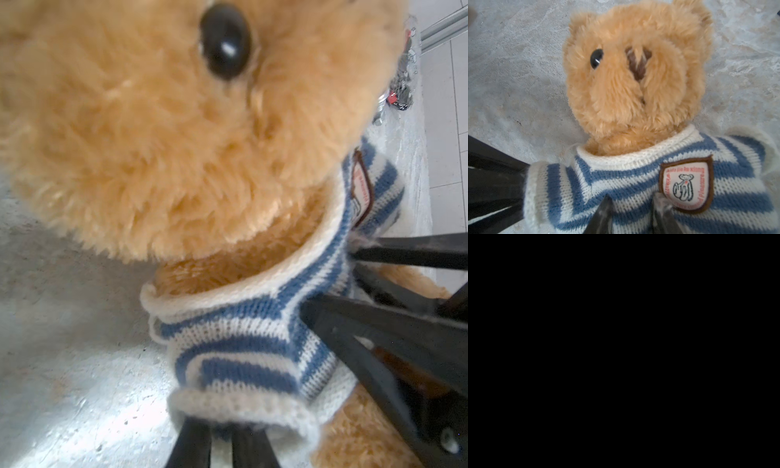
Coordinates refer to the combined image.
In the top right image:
What is the lateral distance, with direction, from the gripper tips to the golden-brown teddy bear @ (632, 71)? In m, please.
right 0.003
What is the lateral distance, with direction, from the gripper tips to the badge @ (686, 184)? In m, please.
right 0.035
tcp to the golden-brown teddy bear @ (632, 71) along the approach axis, how far
In m, please. Digits only.
0.024
How much higher or lower than the tool line is the blue-and-white striped sweater @ (632, 176), as seen by the wrist camera? In m, please.
up 0.024
